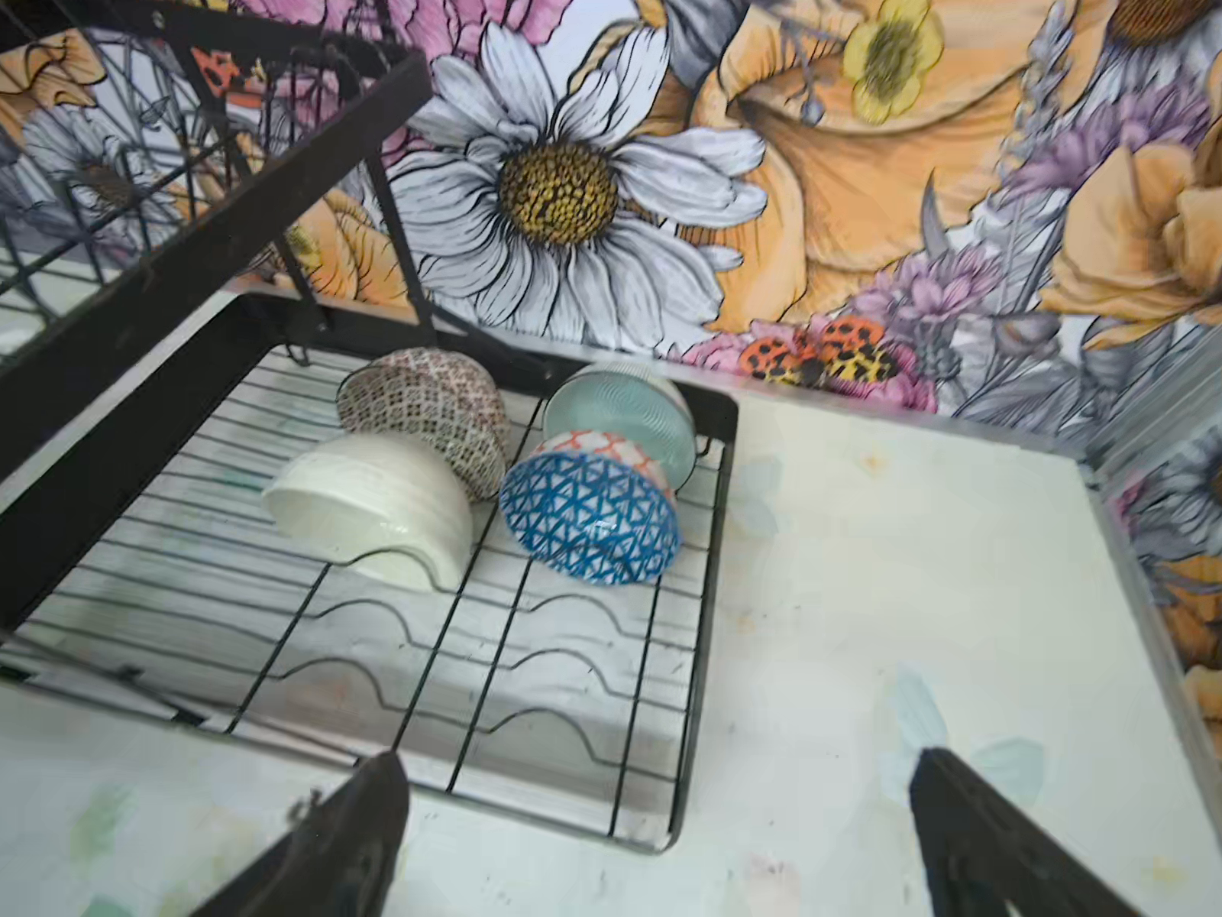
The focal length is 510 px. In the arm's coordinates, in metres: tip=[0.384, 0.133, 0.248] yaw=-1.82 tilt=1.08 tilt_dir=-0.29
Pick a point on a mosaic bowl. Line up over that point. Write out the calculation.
Mosaic bowl: at (427, 406)
Going straight down, the gripper lands at: (628, 843)
Gap right in the picture ≈ -0.129 m
Gap up in the picture ≈ 0.204 m
Picture right, in the arm's axes = (cos(yaw), sin(yaw)) = (cos(-1.82), sin(-1.82)) = (-0.247, -0.969)
Picture up, in the arm's axes = (-sin(yaw), cos(yaw)) = (0.969, -0.247)
Move = gap right × picture right + gap up × picture up = -0.129 × (-0.247, -0.969) + 0.204 × (0.969, -0.247) = (0.230, 0.075) m
New position = tip + move = (0.384, 0.133) + (0.230, 0.075) = (0.614, 0.208) m
Distance to move = √(0.230² + 0.075²) = 0.242 m
Lined up already (within 0.02 m)? 0.242 ≥ 0.02, so no
